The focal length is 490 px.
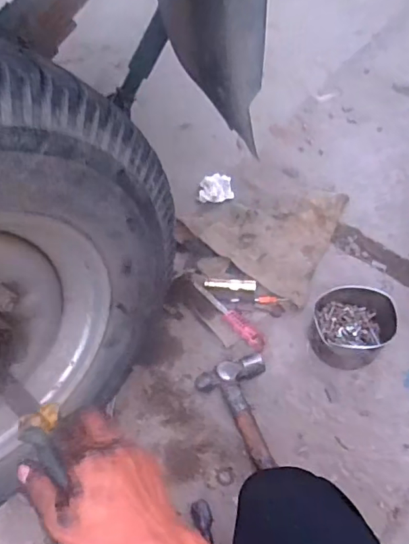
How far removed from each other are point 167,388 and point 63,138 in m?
0.575

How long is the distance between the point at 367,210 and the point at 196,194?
0.357 meters

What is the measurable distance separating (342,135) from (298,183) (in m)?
0.211

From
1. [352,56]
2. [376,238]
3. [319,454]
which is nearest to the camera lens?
[319,454]

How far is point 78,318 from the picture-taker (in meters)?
0.579

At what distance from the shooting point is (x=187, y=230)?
1034mm

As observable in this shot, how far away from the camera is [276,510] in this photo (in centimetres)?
60.2

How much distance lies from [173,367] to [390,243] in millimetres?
510

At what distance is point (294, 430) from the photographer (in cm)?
81.3

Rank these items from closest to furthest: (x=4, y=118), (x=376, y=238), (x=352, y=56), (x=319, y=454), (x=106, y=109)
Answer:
(x=4, y=118)
(x=106, y=109)
(x=319, y=454)
(x=376, y=238)
(x=352, y=56)

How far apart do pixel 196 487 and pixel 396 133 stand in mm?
910

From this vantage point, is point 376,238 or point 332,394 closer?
point 332,394

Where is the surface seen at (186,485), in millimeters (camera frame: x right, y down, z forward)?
(-29, 341, 761)

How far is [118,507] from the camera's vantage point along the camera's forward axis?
34.3 centimetres

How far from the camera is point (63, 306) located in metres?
0.563

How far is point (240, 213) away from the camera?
3.370 feet

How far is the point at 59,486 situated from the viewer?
0.363 meters

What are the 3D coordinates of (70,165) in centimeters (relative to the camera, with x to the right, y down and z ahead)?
(-10.9, -8.7, 40.0)

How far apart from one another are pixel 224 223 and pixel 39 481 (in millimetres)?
729

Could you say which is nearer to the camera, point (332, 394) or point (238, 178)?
point (332, 394)

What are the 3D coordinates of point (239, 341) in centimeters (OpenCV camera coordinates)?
(6.3, 12.7, 88.6)

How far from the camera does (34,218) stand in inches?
16.44

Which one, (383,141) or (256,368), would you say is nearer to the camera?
(256,368)
